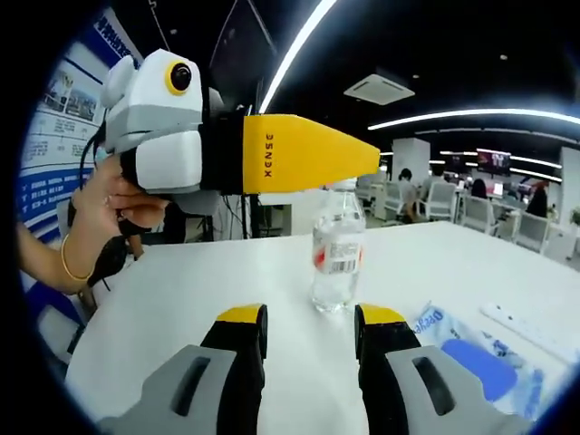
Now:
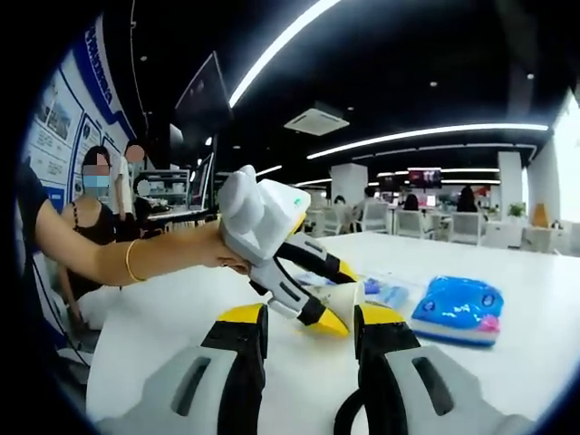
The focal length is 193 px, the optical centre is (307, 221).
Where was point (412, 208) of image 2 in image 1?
[480, 195]
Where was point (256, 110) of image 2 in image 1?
[311, 75]
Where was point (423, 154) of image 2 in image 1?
[489, 136]
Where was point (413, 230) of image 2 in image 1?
[479, 220]
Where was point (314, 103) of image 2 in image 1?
[376, 69]
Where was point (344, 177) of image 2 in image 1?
[407, 152]
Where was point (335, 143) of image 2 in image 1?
[398, 115]
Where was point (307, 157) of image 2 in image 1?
[368, 127]
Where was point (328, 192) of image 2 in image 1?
[389, 167]
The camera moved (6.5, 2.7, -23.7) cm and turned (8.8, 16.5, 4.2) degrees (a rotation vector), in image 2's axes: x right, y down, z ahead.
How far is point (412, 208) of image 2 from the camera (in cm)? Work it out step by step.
Match in image 1: (480, 195)
Lens distortion: too large to triangulate
Estimated depth ≈ 249.7 cm
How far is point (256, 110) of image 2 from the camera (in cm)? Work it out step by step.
Match in image 1: (311, 75)
Lens distortion: too large to triangulate
Estimated depth ≈ 307.4 cm
